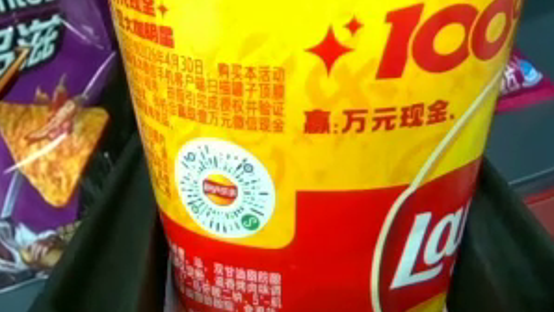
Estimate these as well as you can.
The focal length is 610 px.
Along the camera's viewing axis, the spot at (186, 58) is 0.069 m out.
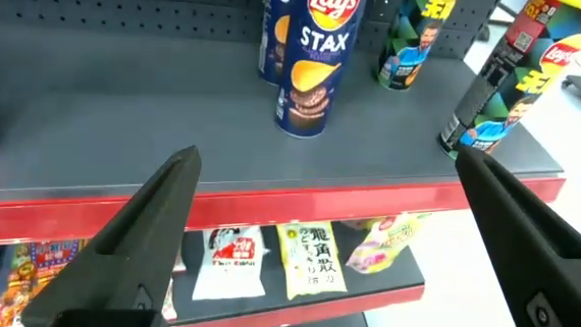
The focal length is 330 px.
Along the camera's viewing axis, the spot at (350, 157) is 0.396 m out.
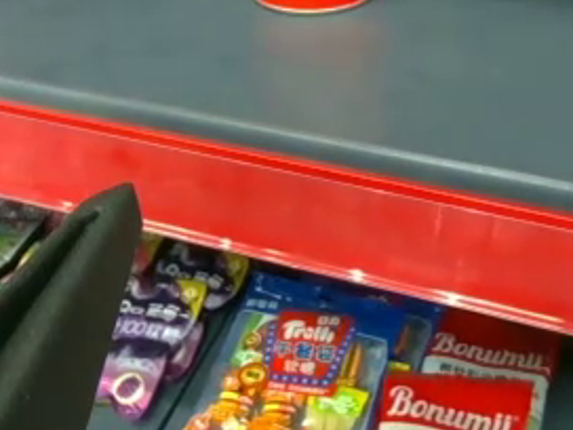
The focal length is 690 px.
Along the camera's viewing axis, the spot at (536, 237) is 0.225 m out.
